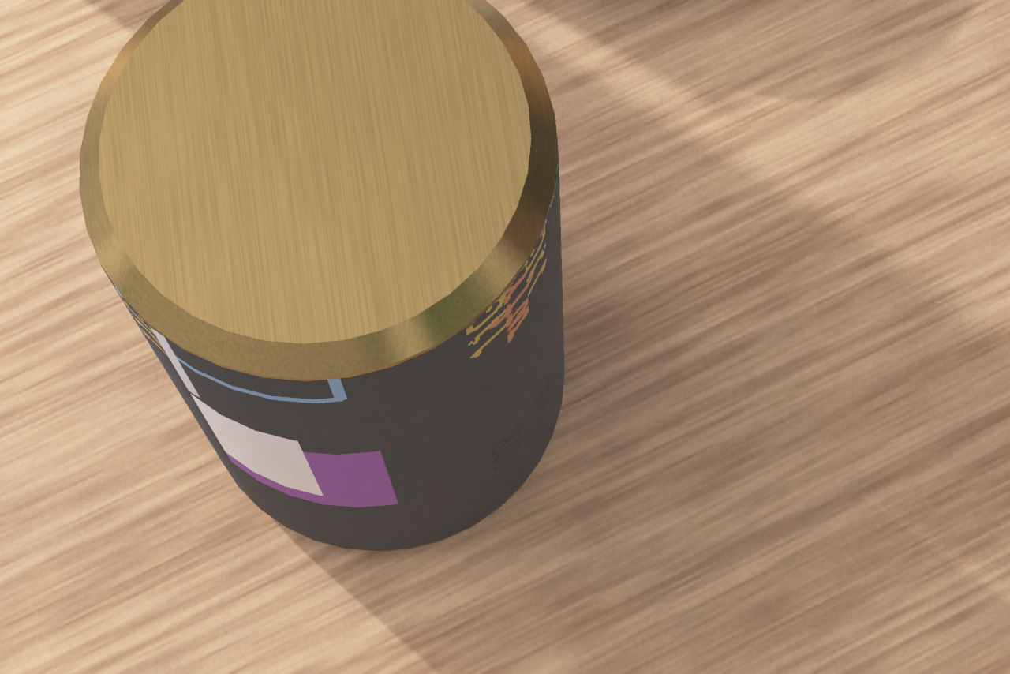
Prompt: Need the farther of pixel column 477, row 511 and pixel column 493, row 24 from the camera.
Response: pixel column 477, row 511

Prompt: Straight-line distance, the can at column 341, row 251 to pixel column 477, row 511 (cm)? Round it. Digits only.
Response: 10

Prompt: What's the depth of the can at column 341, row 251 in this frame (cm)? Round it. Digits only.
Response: 27

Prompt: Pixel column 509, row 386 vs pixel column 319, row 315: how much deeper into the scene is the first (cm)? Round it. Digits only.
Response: 4

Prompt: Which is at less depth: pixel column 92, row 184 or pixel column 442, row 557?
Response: pixel column 92, row 184

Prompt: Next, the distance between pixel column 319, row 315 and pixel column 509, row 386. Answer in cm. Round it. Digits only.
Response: 5

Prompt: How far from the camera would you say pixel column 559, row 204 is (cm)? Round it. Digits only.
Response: 30

